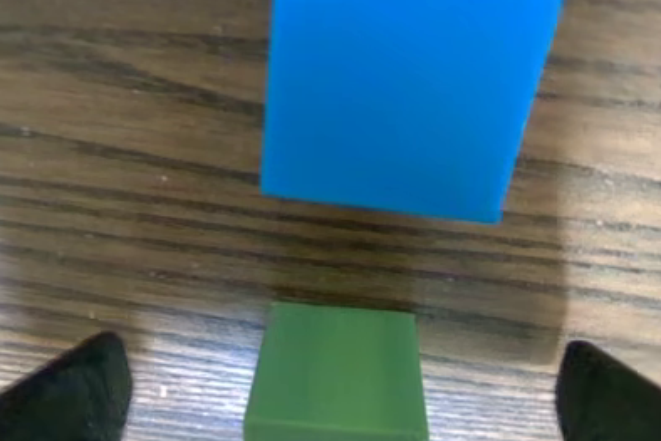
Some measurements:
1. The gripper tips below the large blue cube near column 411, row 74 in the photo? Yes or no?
yes
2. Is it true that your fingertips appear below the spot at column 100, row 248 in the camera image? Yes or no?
yes
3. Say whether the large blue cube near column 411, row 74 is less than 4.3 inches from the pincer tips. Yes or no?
yes
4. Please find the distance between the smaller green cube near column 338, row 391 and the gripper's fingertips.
approx. 19 millimetres
